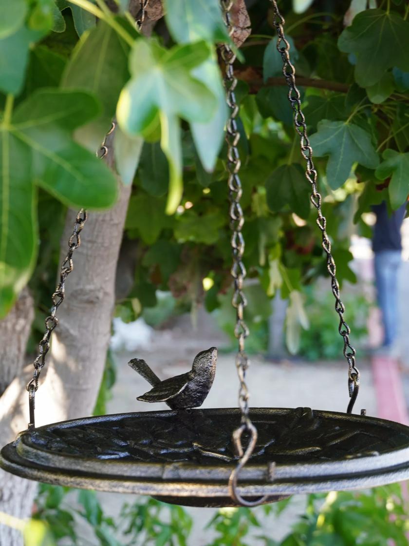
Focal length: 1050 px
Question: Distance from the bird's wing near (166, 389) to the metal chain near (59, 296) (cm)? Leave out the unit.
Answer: 11.5

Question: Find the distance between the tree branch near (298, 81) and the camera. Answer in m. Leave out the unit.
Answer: 1.005

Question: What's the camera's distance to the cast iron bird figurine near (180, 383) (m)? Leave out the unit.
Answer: 0.841

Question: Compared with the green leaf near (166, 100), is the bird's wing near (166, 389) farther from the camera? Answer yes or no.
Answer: Yes.

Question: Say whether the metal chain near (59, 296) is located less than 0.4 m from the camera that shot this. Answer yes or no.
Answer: No.

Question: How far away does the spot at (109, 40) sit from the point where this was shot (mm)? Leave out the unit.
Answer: 577

